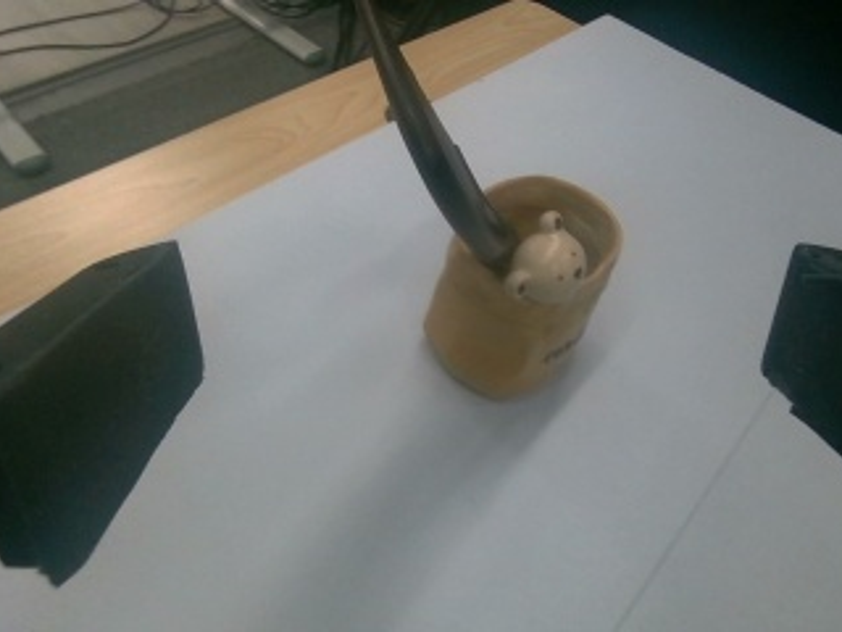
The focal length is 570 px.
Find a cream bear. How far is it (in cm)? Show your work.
Pixel: (548, 264)
Edge pixels: (526, 299), (569, 235)
Size in pixels = √((569 − 526)² + (299 − 235)²) = 77 px
Physical size ≈ 2.8 cm
Distance from the camera = focal length × physical size ÷ size in pixels = 570 × 2.8 ÷ 77 = 20.7 cm
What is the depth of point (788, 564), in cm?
25.2
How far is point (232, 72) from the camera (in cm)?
151.1
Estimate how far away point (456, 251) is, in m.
0.242
